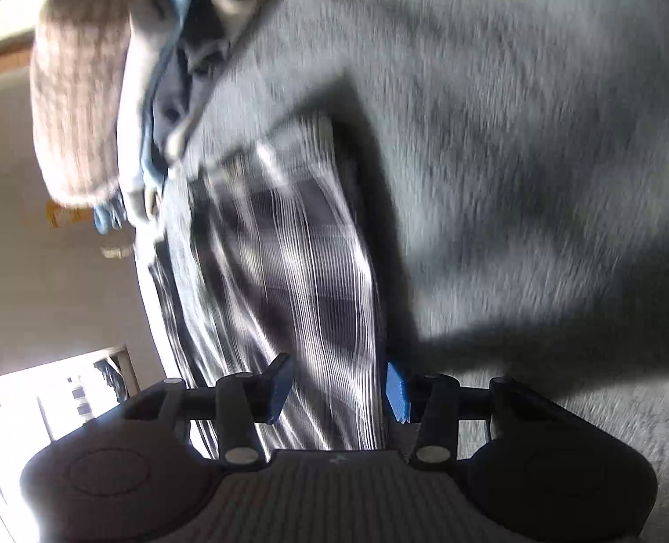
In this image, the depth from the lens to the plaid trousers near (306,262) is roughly 0.155 metres.
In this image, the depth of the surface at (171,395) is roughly 0.076 metres.
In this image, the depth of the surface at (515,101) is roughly 0.074 metres.
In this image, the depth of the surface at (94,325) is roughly 1.338 metres.
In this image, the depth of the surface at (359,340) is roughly 0.135 metres.
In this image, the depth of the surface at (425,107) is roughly 0.097 metres.
